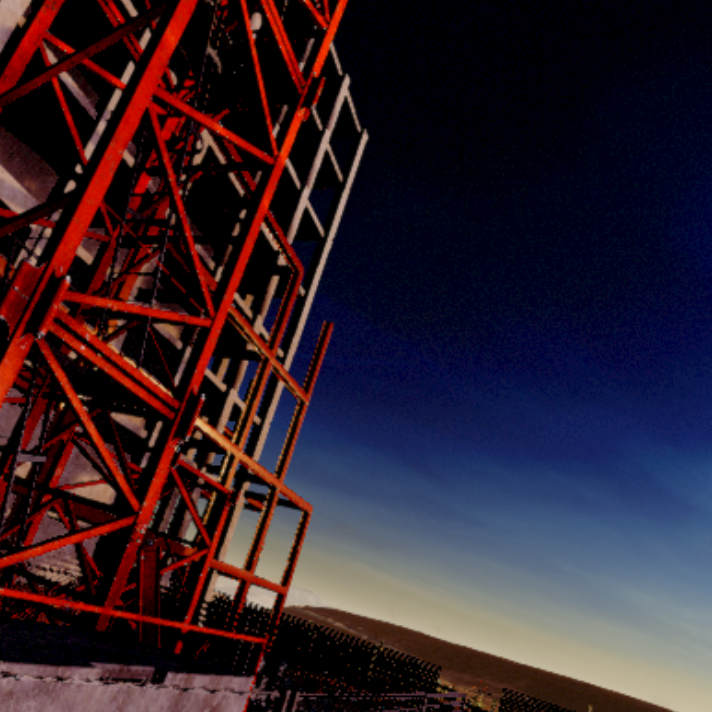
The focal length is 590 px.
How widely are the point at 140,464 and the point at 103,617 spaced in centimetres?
1714

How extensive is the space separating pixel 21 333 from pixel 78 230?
42.6 inches

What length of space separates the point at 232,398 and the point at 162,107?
62.9 feet

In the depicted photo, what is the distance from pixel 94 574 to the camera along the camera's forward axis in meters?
12.2

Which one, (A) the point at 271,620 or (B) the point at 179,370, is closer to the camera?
(B) the point at 179,370

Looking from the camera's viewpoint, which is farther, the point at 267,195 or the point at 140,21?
the point at 267,195

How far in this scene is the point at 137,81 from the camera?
569 cm

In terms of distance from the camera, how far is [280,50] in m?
8.11

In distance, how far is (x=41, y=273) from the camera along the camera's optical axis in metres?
4.77

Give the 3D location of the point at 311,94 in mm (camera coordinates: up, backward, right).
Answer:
(3570, -8663, -699)

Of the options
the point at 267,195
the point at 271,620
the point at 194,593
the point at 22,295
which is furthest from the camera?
the point at 271,620

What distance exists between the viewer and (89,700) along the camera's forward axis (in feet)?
12.0

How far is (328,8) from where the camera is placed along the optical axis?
31.0ft

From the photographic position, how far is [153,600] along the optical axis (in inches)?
233

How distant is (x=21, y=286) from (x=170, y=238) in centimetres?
368

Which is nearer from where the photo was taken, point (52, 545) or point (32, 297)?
point (32, 297)

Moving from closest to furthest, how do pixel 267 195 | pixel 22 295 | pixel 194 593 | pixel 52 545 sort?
pixel 22 295
pixel 52 545
pixel 267 195
pixel 194 593

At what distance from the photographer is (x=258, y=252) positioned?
31.1 metres

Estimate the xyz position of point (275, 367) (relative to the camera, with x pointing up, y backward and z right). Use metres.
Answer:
(-0.55, -23.55, -3.40)

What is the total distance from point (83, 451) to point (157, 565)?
5.07 meters

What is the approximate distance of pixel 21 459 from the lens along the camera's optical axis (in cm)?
484

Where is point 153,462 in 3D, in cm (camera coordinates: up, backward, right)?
(-122, -633, -232)

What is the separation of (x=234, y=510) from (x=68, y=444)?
1916cm
